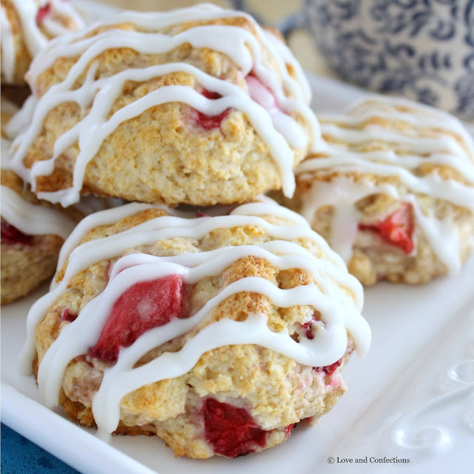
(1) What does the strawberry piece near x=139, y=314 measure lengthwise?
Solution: Roughly 26 mm
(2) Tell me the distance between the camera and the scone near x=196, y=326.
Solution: Roughly 230 mm
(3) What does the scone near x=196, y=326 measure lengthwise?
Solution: Roughly 75 mm
